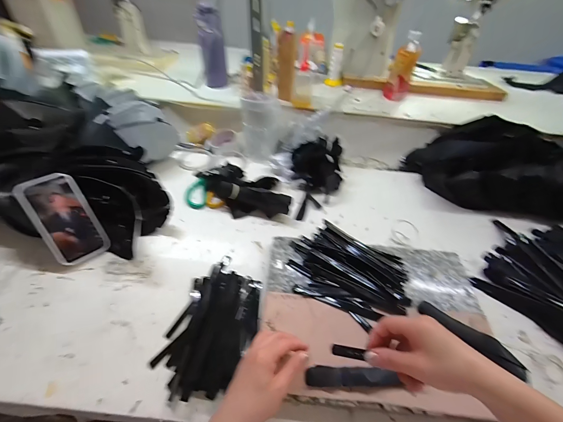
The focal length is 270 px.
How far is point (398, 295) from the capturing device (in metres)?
0.446

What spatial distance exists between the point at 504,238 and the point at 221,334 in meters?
0.629

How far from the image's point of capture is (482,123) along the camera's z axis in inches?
27.60

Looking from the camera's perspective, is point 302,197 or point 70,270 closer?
point 70,270

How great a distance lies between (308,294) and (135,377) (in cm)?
29.4

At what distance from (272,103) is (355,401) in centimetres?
64.0

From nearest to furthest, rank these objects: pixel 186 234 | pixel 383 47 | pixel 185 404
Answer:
pixel 185 404 < pixel 186 234 < pixel 383 47

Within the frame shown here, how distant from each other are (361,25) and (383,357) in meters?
0.932

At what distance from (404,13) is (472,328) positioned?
102.6cm

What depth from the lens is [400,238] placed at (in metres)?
0.595

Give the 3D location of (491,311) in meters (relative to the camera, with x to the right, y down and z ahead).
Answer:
(0.378, 0.182, 0.479)

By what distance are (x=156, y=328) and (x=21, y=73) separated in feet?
2.126

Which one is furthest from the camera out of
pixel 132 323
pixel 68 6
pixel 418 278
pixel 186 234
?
pixel 68 6

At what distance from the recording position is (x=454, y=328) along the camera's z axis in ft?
1.443

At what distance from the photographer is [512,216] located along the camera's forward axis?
665 mm

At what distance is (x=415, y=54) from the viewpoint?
765 mm

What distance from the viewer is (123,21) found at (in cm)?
96.8

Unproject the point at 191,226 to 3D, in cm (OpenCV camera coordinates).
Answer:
(-20.1, 3.5, 59.3)

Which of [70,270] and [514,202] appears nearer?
[70,270]

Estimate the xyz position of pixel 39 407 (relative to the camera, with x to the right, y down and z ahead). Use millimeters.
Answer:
(-334, 271, 368)

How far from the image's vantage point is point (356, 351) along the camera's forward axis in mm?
339

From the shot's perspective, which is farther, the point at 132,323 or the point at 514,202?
the point at 514,202

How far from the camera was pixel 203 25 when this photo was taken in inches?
31.62
